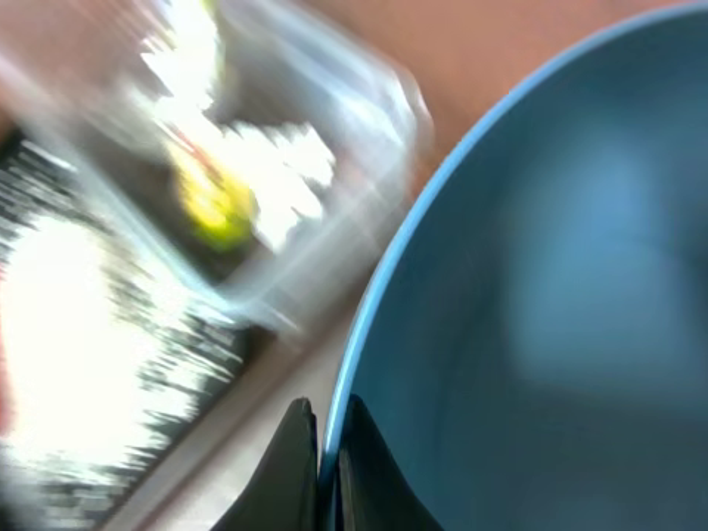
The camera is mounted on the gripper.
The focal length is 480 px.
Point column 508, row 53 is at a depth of 31.1 cm.
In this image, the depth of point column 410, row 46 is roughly 32.5 cm.
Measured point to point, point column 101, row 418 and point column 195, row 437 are 6.4 cm apart.
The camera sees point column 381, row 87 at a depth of 21.0 cm.
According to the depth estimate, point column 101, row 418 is 26.8 cm from the camera.
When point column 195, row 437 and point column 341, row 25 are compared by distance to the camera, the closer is point column 195, row 437.
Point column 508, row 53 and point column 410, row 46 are 6.3 cm apart.
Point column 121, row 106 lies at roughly 29.1 cm from the camera.
